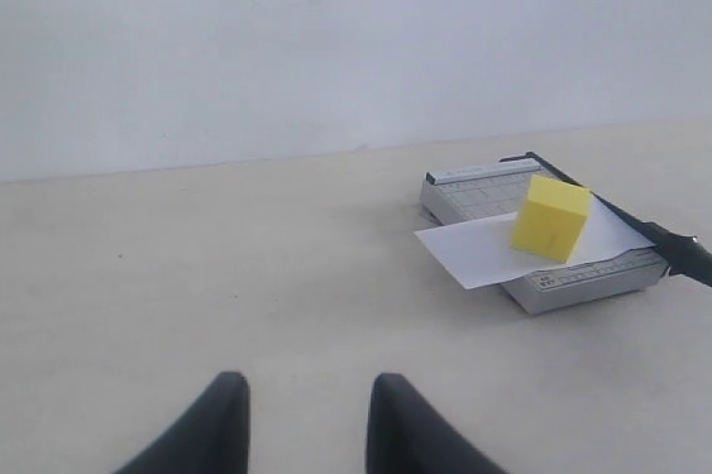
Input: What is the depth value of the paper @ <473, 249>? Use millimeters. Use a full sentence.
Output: In camera coordinates, the paper @ <473, 249> has a depth of 651 mm.
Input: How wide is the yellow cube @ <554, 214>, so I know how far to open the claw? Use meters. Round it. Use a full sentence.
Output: A gripper closing on the yellow cube @ <554, 214> needs an opening of about 0.06 m.
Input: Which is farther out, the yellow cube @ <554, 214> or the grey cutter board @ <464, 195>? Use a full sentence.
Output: Of the yellow cube @ <554, 214> and the grey cutter board @ <464, 195>, the one sitting further away is the grey cutter board.
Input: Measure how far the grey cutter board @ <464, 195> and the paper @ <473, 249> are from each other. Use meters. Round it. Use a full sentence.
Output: In the real scene, the grey cutter board @ <464, 195> and the paper @ <473, 249> are separated by 0.11 m, point to point.
